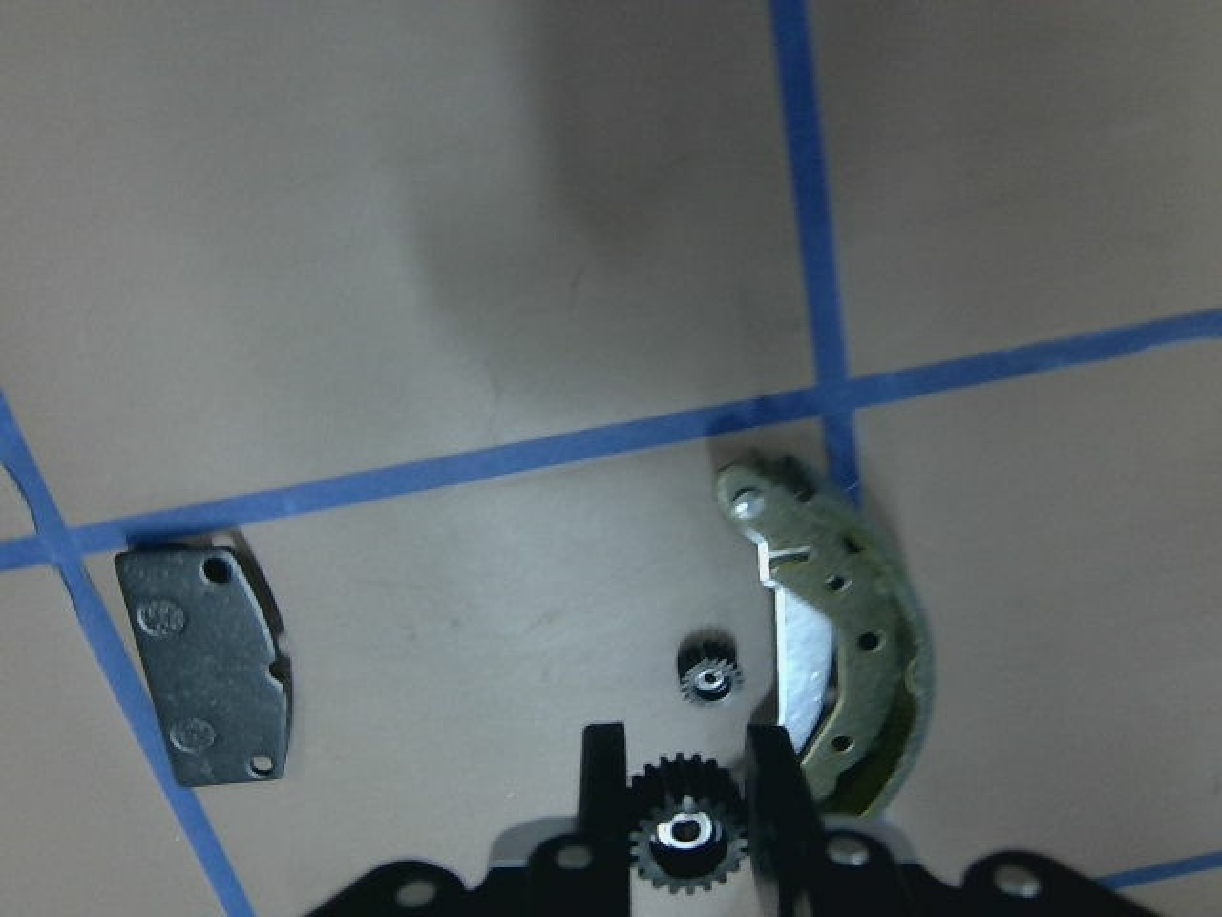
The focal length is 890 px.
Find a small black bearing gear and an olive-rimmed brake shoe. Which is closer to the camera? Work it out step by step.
Small black bearing gear: at (680, 833), depth ≈ 15.6 cm
Olive-rimmed brake shoe: at (842, 648), depth ≈ 28.5 cm
Comparison: 15.6 < 28.5
Closer to the camera: small black bearing gear
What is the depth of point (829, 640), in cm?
28.6
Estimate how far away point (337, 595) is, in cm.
29.5
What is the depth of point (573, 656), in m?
0.307
